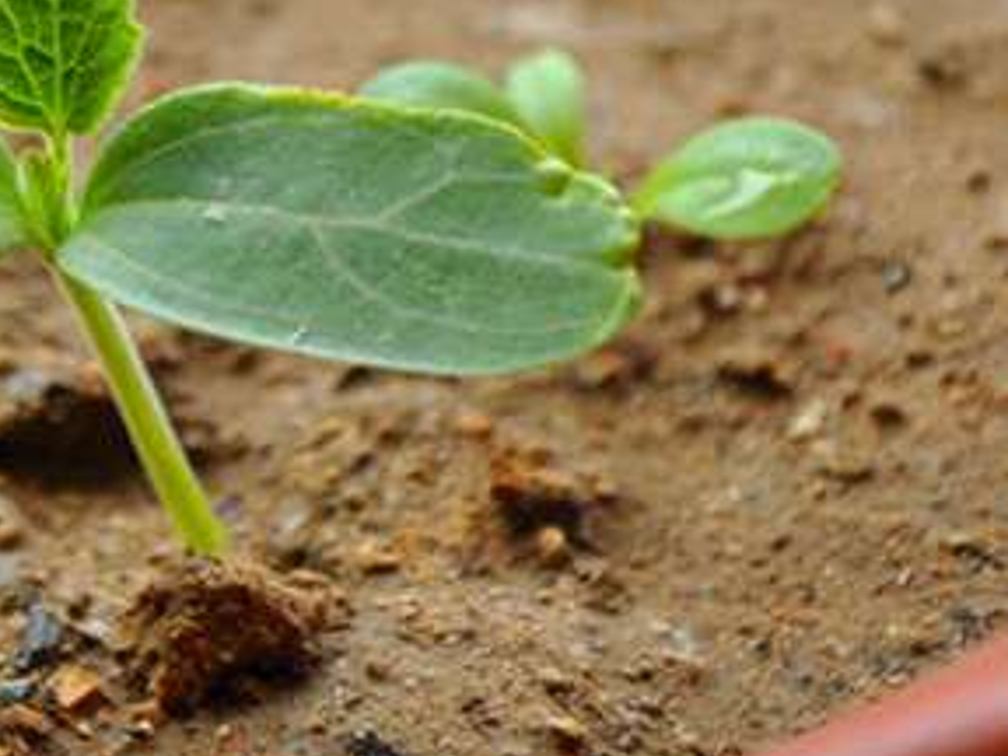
<question>For a two-finger grasp, how wide is the green stem located at (148, 421) (m)?</question>
<answer>about 0.003 m</answer>
<question>How far back from the lens is the small sprout located at (680, 180) (m)?</question>
<answer>about 0.285 m</answer>
<question>what length is the green stem located at (148, 421)
In m, please.</question>
<answer>about 0.021 m</answer>
<question>Depth estimate for the green stem located at (148, 421), please. In m, please.</question>
<answer>about 0.260 m</answer>
<question>Give me the depth of the seedling located at (103, 236). In m, please.</question>
<answer>about 0.248 m</answer>
<question>Estimate the physical length of the small sprout located at (680, 180) from the picture. In m, please.</question>
<answer>about 0.032 m</answer>
